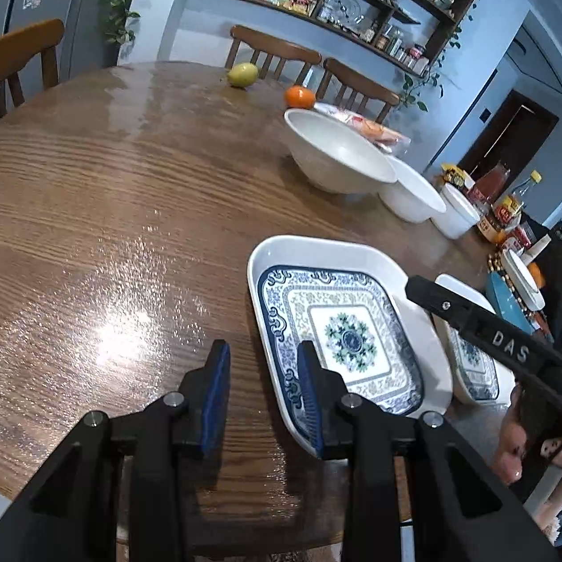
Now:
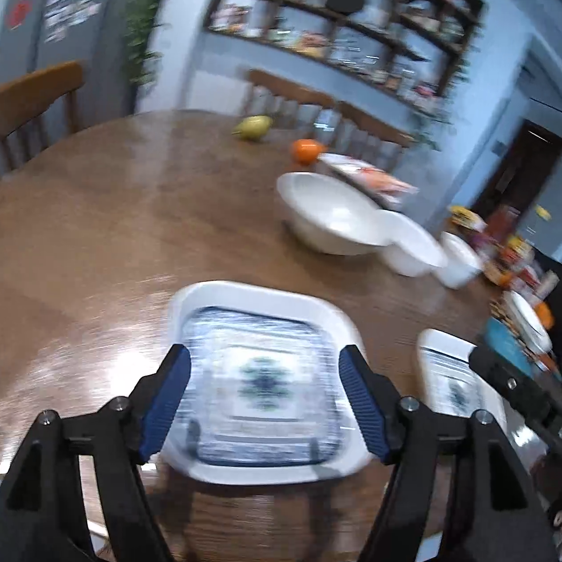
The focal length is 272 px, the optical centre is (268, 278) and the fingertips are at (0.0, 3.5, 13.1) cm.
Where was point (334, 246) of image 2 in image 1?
[340, 183]
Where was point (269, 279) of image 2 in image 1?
[273, 214]
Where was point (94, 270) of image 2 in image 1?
[75, 211]
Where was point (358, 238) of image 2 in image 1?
[369, 174]
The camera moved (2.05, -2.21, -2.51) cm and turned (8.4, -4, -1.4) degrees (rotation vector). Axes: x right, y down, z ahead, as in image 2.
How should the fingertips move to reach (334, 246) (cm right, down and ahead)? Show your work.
Same point in image 1: (340, 183)
Lens distortion: too large to triangulate
Depth by eye ≈ 27.9 cm
Right of the camera ≈ 6.9 cm
Down from the camera ≈ -3.4 cm
From the fingertips = (right, down, depth) − fingertips = (6.9, -3.4, 27.9) − (0.0, 3.5, 13.1) = (6.9, -6.9, 14.8) cm
If I closed now, would that point be between the fingertips? no
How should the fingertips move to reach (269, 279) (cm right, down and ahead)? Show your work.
Same point in image 1: (273, 214)
Lens distortion: small
Corrected for the turn = (273, 214) rotated by (-8.4, 4, 1.4) degrees = (293, 255)
Disparity in x = 293 − 269 = 24 px
Pixels from centre = 293 − 268 = 25 px
Depth = (focal length × move right − pixels from centre × move ahead) / disparity = (272 × 2.05 − 25 × (-2.51)) / 24 = (557.6 − (-62.75)) / 24 = 620.35 / 24 = 25.8 cm
Right of the camera = (x − centre x) × depth / focal length = (269 − 268) × 25.8 / 272 = 0.1 cm
Down from the camera = (y − centre y) × depth / focal length = (279 − 278) × 25.8 / 272 = 0.1 cm
From the fingertips = (right, down, depth) − fingertips = (0.1, 0.1, 25.8) − (0.0, 3.5, 13.1) = (0.1, -3.4, 12.7) cm
If I closed now, would that point be between the fingertips? no
